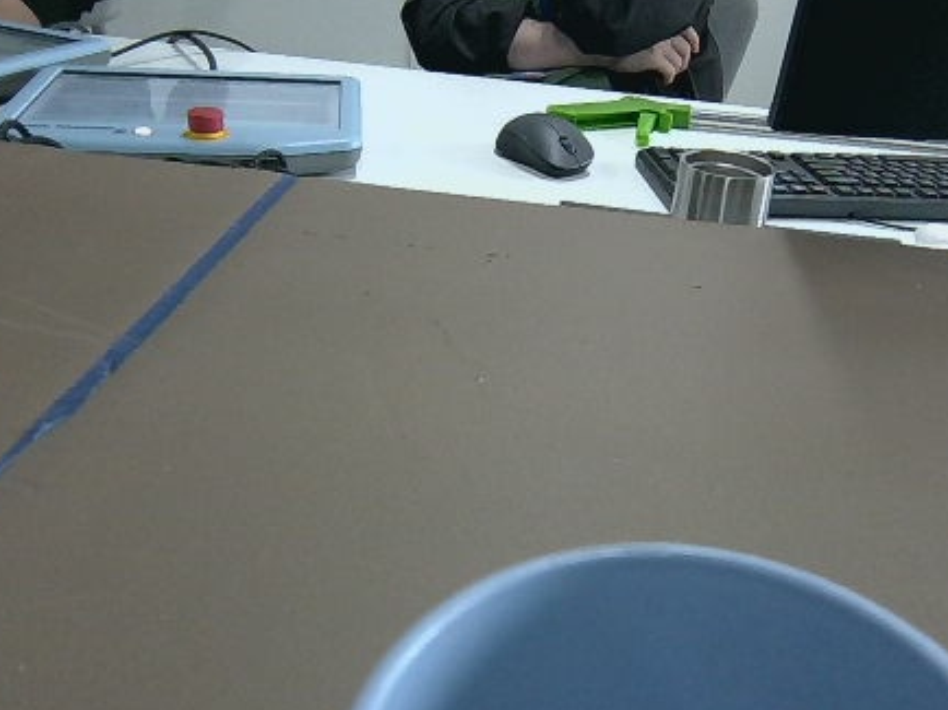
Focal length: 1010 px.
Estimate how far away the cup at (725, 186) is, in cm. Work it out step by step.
Actual size ≈ 5.5 cm
Edge pixels: (676, 182), (769, 191)
Size in the image = √((769 - 676)² + (191 - 182)²) = 93 px
Depth = focal length · actual size / size in the image = 1010 · 5.5 / 93 = 59.7 cm
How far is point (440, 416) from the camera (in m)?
0.36
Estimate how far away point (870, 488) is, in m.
0.35
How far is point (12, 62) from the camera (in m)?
0.95
